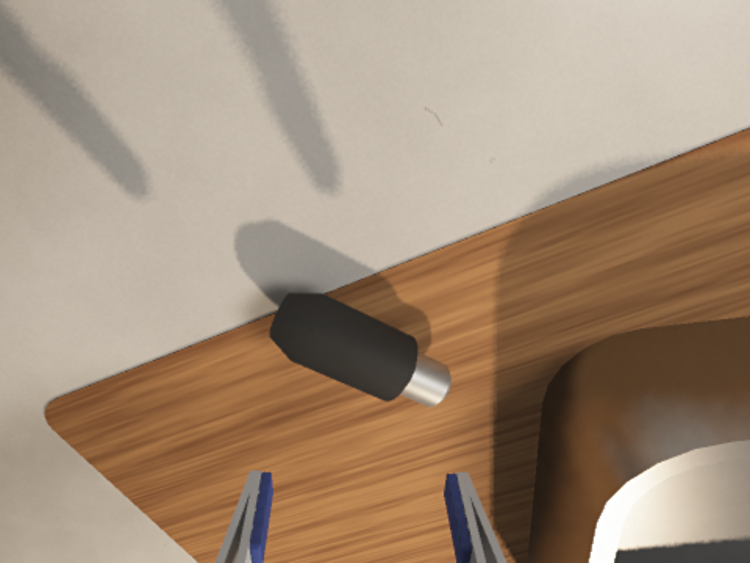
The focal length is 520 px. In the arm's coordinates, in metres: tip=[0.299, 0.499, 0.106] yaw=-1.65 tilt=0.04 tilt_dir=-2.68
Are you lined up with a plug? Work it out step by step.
Plug: at (357, 349)
Where the gripper would land: (354, 387)
Gap right in the picture ≈ 0.001 m
Gap up in the picture ≈ 0.015 m
Picture right, in the arm's axes = (cos(yaw), sin(yaw)) = (cos(-1.65), sin(-1.65)) = (-0.079, -0.997)
Picture up, in the arm's axes = (-sin(yaw), cos(yaw)) = (0.997, -0.079)
Move = gap right × picture right + gap up × picture up = 0.001 × (-0.079, -0.997) + 0.015 × (0.997, -0.079) = (0.015, -0.002) m
Target = tip + move = (0.299, 0.499) + (0.015, -0.002) = (0.314, 0.497) m
Length of the move = √(0.015² + (-0.002)²) = 0.015 m
Lined up (within 0.02 m)? 0.015 < 0.02, so yes
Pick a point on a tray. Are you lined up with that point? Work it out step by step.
Tray: at (688, 419)
Where the gripper would land: (354, 387)
Gap right in the picture ≈ 0.073 m
Gap up in the picture ≈ 0.007 m (measured in the arm's xy plane; from this camera angle, the point appears below the landing spot)
Picture right, in the arm's axes = (cos(yaw), sin(yaw)) = (cos(-1.65), sin(-1.65)) = (-0.079, -0.997)
Picture up, in the arm's axes = (-sin(yaw), cos(yaw)) = (0.997, -0.079)
Move = gap right × picture right + gap up × picture up = 0.073 × (-0.079, -0.997) + 0.007 × (0.997, -0.079) = (0.001, -0.073) m
Target = tip + move = (0.299, 0.499) + (0.001, -0.073) = (0.300, 0.426) m
Length of the move = √(0.001² + (-0.073)²) = 0.073 m
Lined up (within 0.02 m)? 0.073 ≥ 0.02, so no
